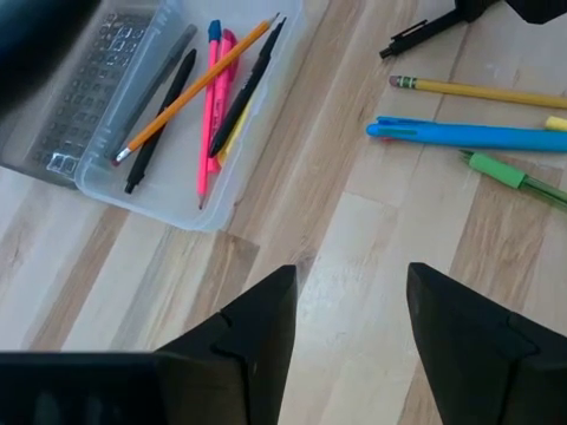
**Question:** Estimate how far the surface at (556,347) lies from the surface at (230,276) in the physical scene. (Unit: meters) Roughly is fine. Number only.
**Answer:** 0.25

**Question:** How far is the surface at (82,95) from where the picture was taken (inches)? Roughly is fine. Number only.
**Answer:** 16

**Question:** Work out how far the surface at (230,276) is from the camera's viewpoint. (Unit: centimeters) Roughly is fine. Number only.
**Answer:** 29

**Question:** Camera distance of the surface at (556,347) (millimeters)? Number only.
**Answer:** 56

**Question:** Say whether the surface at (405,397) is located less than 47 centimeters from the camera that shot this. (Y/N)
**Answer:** Y

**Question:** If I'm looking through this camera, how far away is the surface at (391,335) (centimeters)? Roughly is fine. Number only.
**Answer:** 24

